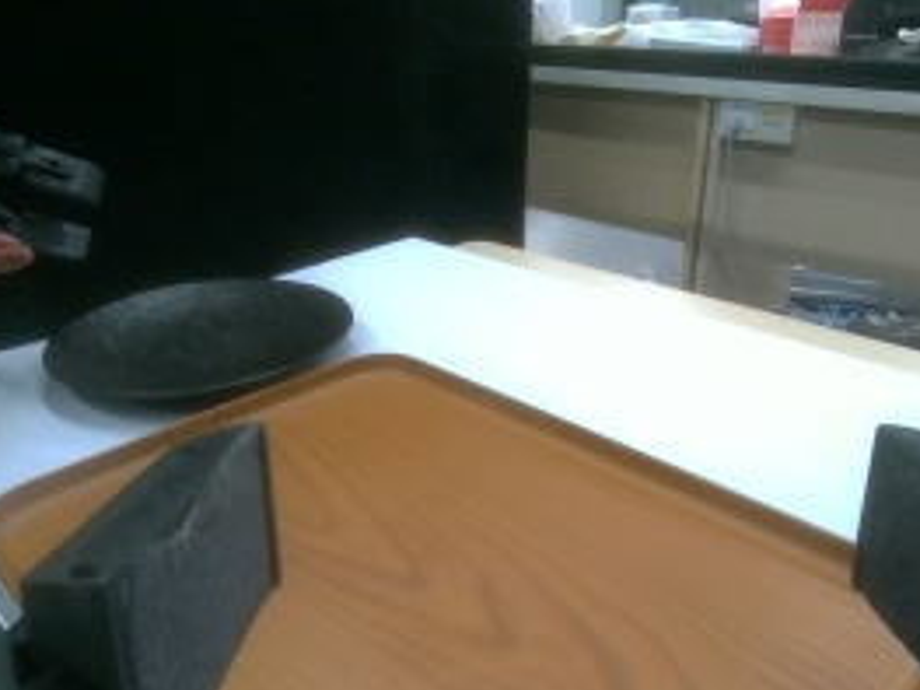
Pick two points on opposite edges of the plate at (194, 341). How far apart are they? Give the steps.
True size ≈ 20.2 cm
Edge pixels: (43, 361), (352, 323)
Size in pixels = √((352 − 43)² + (361 − 323)²) = 311 px
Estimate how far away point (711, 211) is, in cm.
139.0
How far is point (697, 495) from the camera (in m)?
0.379
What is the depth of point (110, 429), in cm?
44.6
